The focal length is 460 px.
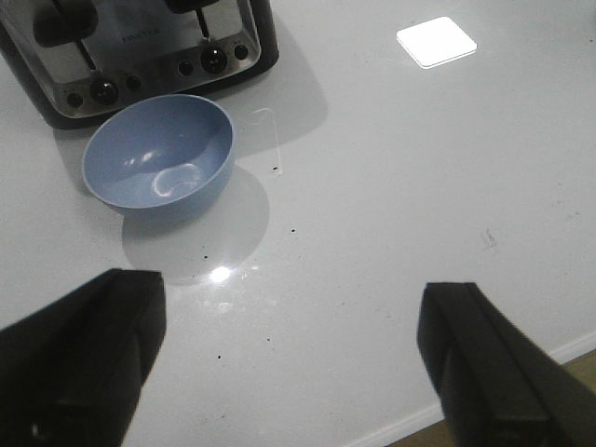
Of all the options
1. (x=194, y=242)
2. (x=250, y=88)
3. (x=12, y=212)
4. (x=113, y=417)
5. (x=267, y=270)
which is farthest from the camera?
(x=250, y=88)

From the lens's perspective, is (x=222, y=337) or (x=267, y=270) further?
(x=267, y=270)

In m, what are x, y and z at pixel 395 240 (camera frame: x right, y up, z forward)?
(0.081, -0.032, 0.383)

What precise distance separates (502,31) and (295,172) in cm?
30.6

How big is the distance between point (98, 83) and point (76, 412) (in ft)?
1.491

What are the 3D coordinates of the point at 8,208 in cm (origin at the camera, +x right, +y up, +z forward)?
(-28.7, -0.5, 45.6)

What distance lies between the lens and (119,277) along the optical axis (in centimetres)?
10.3

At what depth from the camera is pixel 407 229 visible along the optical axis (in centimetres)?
38.8

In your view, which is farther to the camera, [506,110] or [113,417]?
[506,110]

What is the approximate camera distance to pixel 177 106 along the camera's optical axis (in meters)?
0.445

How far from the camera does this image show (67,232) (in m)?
0.429

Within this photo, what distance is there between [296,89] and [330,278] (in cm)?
24.0

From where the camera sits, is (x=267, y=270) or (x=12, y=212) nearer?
(x=267, y=270)

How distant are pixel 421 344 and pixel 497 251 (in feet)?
0.950

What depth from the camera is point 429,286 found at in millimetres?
104

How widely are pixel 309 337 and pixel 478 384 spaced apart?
27.6cm

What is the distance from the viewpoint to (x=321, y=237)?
0.394 m

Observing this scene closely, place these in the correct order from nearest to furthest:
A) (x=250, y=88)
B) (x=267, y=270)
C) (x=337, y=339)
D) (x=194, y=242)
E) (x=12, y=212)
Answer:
(x=337, y=339)
(x=267, y=270)
(x=194, y=242)
(x=12, y=212)
(x=250, y=88)

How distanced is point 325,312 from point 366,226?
85mm

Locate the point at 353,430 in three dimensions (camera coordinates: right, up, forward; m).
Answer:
(0.036, -0.150, 0.302)

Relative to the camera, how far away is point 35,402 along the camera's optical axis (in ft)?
0.229

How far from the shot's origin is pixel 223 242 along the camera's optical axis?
402 millimetres

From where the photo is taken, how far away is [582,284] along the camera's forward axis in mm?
343
